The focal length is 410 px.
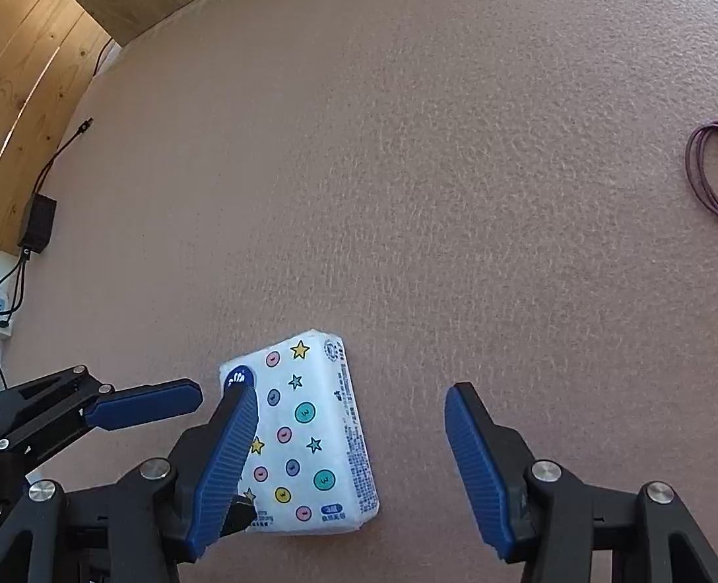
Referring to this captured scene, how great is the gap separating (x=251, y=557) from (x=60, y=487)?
0.453 ft

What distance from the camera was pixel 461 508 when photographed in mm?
133

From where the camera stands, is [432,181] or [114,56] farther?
[114,56]

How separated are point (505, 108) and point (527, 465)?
151mm

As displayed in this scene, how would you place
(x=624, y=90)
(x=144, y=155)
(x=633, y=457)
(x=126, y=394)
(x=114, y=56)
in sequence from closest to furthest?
(x=633, y=457) → (x=624, y=90) → (x=126, y=394) → (x=144, y=155) → (x=114, y=56)

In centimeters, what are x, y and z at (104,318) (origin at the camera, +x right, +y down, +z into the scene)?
(-20.1, 2.2, 27.7)

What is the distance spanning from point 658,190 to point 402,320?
4.65 inches

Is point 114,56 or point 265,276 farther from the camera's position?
point 114,56

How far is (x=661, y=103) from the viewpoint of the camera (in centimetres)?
12.7

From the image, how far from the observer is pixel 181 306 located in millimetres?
230

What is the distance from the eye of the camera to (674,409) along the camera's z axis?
10.5 centimetres

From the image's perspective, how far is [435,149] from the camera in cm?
17.5

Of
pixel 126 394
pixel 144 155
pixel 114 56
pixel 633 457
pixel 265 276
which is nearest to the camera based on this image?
pixel 633 457

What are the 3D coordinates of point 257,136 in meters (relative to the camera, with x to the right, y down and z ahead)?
(-0.063, -0.097, 0.236)

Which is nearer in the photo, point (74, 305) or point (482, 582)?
point (482, 582)

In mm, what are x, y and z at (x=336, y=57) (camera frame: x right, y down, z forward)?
(-13, -146, 224)

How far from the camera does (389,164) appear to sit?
0.606ft

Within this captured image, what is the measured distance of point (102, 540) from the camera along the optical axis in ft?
0.196

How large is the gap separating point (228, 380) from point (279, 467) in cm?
4.4

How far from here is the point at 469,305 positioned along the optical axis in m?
0.152

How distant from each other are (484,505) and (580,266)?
96mm

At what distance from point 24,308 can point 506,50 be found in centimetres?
58.0

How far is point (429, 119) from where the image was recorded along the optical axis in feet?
0.592
